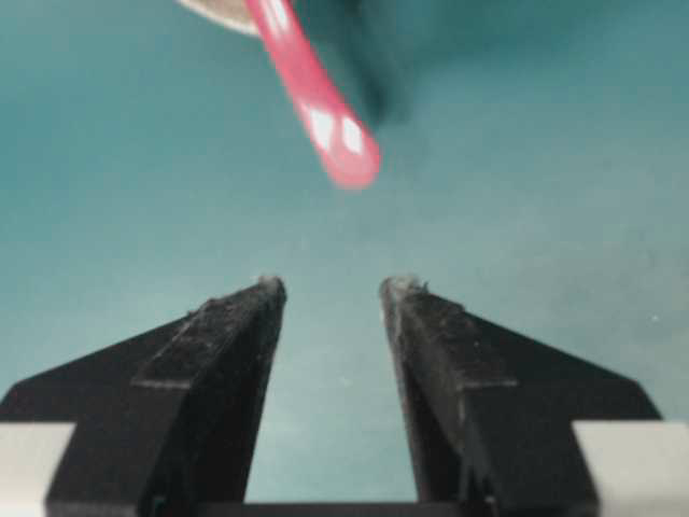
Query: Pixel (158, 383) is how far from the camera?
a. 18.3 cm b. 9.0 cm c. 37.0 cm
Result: b
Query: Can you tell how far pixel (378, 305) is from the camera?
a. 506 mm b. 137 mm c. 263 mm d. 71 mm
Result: c
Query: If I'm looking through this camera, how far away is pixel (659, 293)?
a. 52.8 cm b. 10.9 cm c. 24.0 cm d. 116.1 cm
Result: c
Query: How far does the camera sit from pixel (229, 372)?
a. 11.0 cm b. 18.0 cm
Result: a
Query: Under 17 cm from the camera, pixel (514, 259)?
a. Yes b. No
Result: b
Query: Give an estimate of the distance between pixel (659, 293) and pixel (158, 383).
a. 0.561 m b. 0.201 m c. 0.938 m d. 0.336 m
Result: b
